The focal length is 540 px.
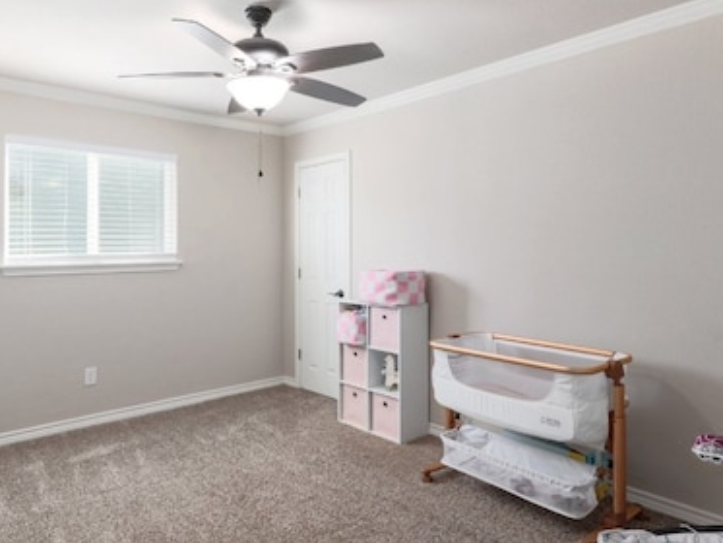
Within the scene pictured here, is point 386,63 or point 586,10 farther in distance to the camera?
point 386,63

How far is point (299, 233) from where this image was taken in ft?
16.2

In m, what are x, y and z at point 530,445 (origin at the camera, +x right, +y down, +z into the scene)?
(0.86, 0.89, 2.92)

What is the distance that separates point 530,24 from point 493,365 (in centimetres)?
184

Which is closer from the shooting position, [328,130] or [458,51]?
[458,51]

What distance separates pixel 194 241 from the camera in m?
4.44

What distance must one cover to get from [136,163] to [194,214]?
61 centimetres

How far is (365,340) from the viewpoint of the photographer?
393 cm

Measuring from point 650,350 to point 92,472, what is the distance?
313 centimetres

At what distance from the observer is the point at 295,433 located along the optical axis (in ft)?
12.5

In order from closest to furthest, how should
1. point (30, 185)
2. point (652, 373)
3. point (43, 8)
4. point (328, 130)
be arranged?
point (43, 8)
point (652, 373)
point (30, 185)
point (328, 130)

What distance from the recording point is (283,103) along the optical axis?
13.7 feet

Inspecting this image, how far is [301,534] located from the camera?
2511mm

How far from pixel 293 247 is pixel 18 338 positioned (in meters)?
2.34

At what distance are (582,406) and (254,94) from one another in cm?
202

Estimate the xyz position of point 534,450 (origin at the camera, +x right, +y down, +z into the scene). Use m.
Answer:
(0.86, 0.90, 2.86)

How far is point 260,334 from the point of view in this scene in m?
4.92

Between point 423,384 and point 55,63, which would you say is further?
point 423,384

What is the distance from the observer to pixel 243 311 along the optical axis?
4.79 meters

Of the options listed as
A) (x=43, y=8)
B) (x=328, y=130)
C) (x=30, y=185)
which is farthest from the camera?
(x=328, y=130)

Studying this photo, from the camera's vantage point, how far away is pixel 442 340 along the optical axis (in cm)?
345

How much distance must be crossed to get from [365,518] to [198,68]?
274 cm

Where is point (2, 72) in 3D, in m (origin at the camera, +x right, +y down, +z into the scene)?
(-2.32, -1.28, 3.29)
